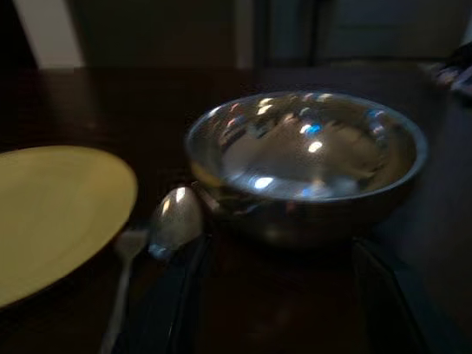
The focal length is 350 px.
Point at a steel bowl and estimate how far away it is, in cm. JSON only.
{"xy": [306, 160], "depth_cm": 28.2}
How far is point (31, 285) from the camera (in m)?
0.198
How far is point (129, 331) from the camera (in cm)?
7.0
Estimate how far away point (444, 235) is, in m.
0.240
